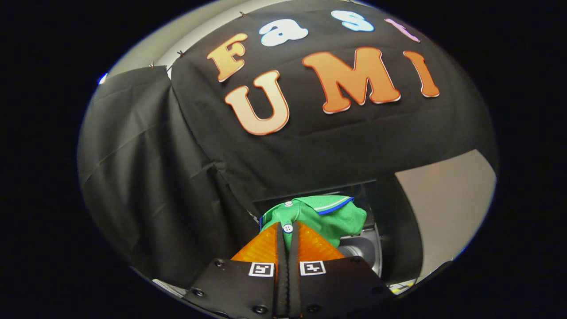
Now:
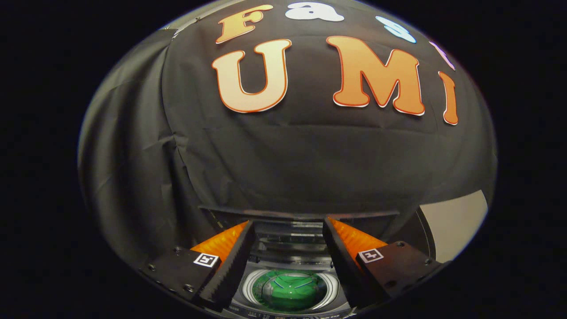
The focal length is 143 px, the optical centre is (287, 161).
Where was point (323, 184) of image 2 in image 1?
[338, 173]
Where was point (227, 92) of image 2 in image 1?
[247, 122]
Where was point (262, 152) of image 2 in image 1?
[286, 159]
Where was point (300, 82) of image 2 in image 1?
[296, 104]
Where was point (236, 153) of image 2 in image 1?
[267, 165]
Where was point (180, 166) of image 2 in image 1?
[223, 184]
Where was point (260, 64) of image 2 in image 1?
[262, 95]
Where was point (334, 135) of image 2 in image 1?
[333, 135]
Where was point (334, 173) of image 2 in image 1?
[343, 163]
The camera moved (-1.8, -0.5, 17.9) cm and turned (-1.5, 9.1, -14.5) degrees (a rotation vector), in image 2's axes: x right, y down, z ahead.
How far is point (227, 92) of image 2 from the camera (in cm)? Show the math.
Match in image 1: (247, 122)
Lens distortion: too large to triangulate
Depth ≈ 42.5 cm
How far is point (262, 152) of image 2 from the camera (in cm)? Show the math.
Match in image 1: (286, 159)
Lens distortion: small
With the camera's turn undone = (286, 159) rotated by (1.5, -9.1, 14.5) degrees = (264, 152)
Shift in x = 264 − 262 = 2 px, too small to triangulate
Depth ≈ 52.4 cm
